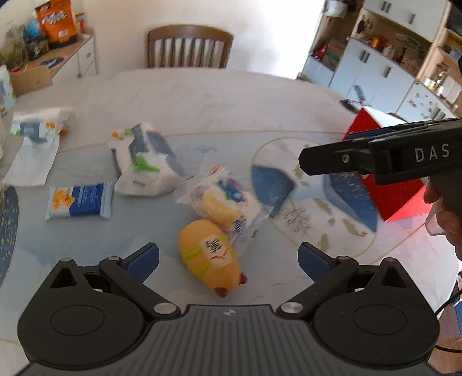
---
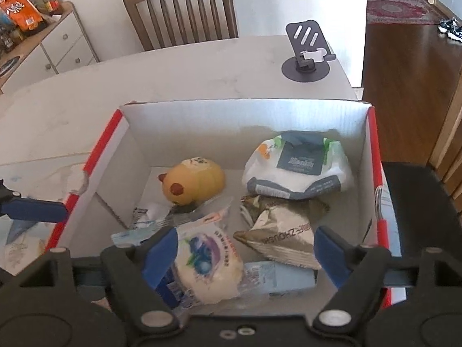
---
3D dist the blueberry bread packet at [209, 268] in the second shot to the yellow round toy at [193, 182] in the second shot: 9.8 cm.
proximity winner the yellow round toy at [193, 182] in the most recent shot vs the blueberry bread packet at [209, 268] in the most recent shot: The blueberry bread packet.
